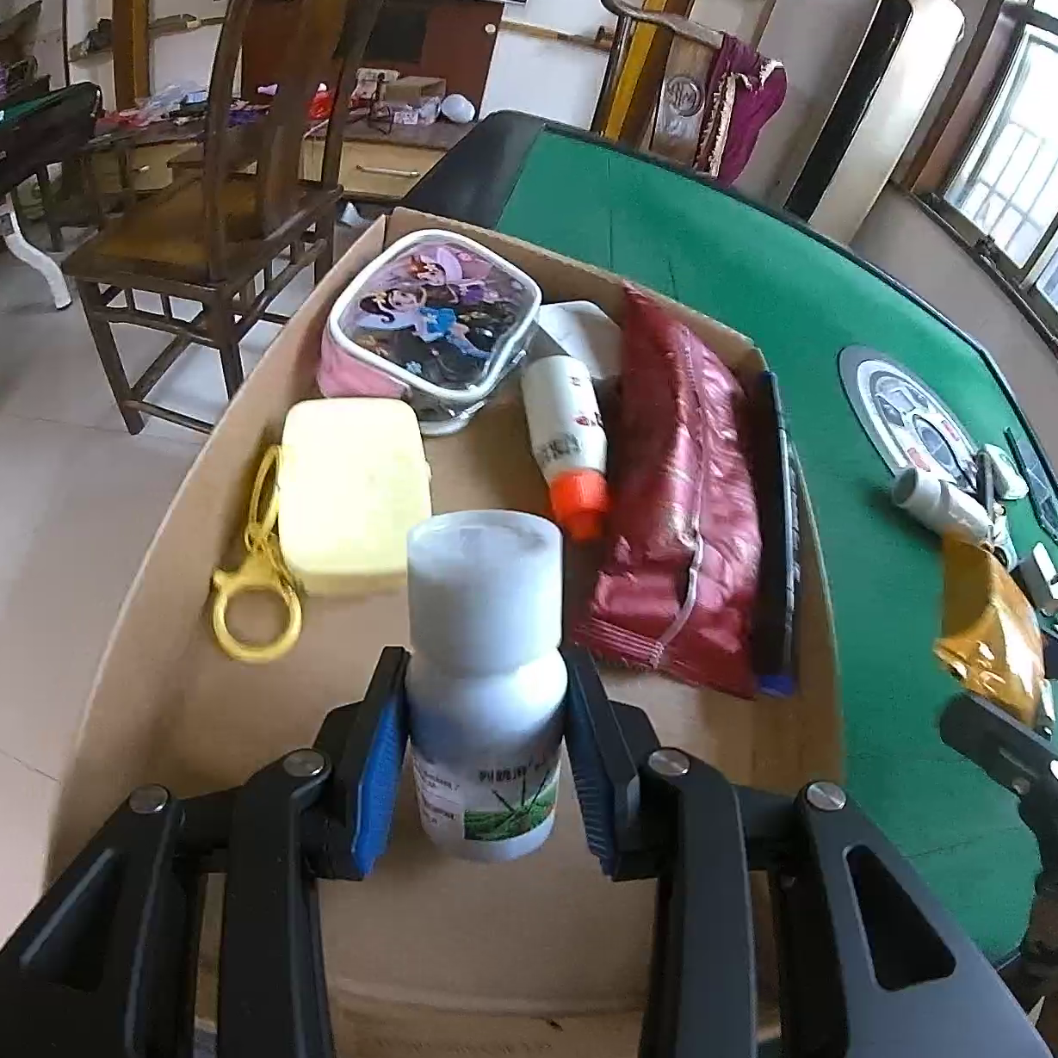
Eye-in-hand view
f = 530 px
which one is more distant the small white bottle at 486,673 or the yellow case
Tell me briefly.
Looks like the yellow case.
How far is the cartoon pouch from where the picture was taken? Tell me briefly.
Somewhere near 7.4 inches.
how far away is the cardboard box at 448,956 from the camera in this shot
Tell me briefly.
Close to 4.3 inches.
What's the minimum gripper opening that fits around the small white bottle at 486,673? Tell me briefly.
1.2 inches
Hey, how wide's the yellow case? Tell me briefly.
Something like 1.8 inches.
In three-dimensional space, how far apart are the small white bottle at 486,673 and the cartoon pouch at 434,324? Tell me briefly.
Close to 5.6 inches.
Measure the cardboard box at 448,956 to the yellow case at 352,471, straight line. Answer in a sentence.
It's about 5.8 inches.
